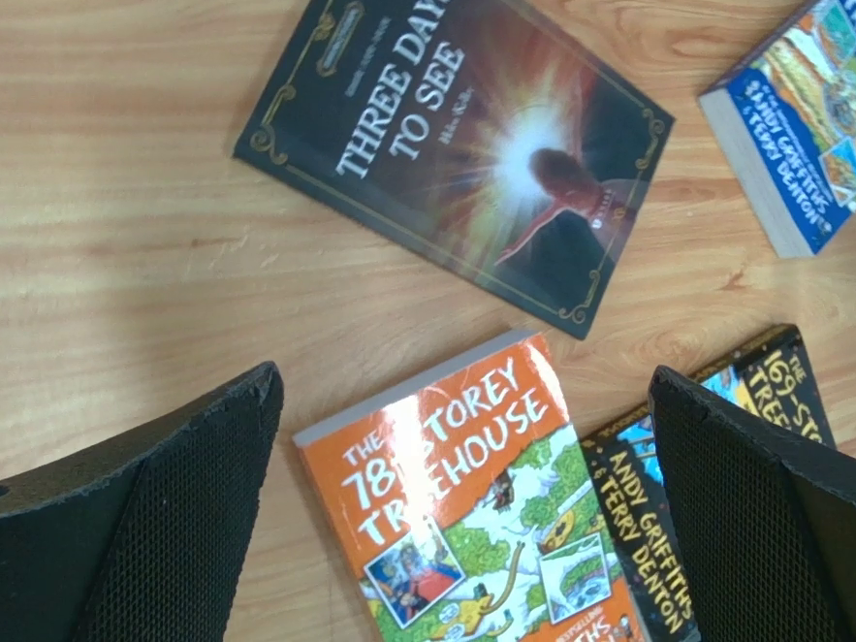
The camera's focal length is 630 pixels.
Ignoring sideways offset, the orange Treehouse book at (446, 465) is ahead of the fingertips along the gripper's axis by 52 mm.
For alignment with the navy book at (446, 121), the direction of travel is left.
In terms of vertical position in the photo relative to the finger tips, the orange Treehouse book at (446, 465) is further down.
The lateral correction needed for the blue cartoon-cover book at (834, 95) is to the right.
